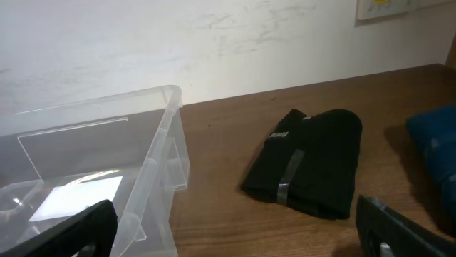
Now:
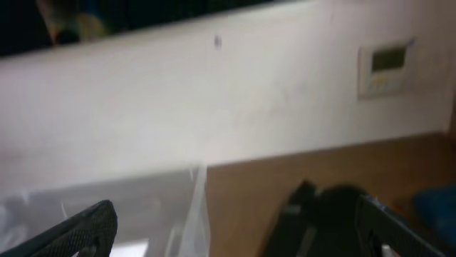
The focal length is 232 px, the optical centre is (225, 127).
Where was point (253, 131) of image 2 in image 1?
[240, 64]
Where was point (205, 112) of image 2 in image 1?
[186, 41]
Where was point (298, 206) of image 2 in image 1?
[285, 132]
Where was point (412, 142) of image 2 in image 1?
[409, 75]
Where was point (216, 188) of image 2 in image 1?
[199, 123]
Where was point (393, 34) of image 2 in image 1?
out of view
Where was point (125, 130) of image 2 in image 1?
[97, 64]
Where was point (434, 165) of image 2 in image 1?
[430, 95]
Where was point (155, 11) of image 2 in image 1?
out of view
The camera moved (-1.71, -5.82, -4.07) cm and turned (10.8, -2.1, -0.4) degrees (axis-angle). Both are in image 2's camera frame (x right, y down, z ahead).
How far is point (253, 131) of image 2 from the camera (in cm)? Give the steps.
Same point in image 1: (240, 64)
Lens distortion: small
Corrected for the turn = (240, 64) rotated by (-10.8, 2.1, 0.4) degrees = (248, 109)
Parallax in y = 109 - 131 = -22 px
Pixels from centre = 109 - 127 = -18 px
Depth = (focal length * move down - pixels from centre * move ahead) / parallax = (232 * (-5.82) - (-18) * (-4.07)) / (-22) = (-1350.24 - 73.26) / (-22) = -1423.5 / (-22) = 64.7 cm
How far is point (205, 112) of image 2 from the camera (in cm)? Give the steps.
Same point in image 1: (186, 41)
Lens distortion: small
Corrected for the turn = (186, 41) rotated by (-10.8, 2.1, 0.4) degrees = (197, 88)
Parallax in y = 88 - 112 = -24 px
Pixels from centre = 88 - 127 = -39 px
Depth = (focal length * move down - pixels from centre * move ahead) / parallax = (232 * (-5.82) - (-39) * (-4.07)) / (-24) = (-1350.24 - 158.73) / (-24) = -1508.97 / (-24) = 62.9 cm
